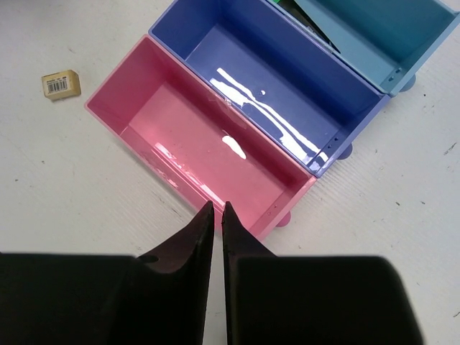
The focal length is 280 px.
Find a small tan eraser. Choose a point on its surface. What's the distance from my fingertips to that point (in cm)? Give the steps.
Where the fingertips would meet: pixel (218, 208), depth: about 14.9 cm
Small tan eraser: pixel (61, 84), depth: about 27.9 cm
Ahead = object depth - fingertip depth = 27.9 - 14.9 = 13.0 cm
Right of the fingertips: about -16.3 cm
Down from the fingertips: about -10.9 cm
Straight-line distance = sqrt(ahead^2 + right^2 + down^2) = sqrt(13.0^2 + (-16.3)^2 + (-10.9)^2) = 23.5 cm
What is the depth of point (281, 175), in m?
0.260
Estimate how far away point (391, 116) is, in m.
0.259
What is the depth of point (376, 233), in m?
0.256
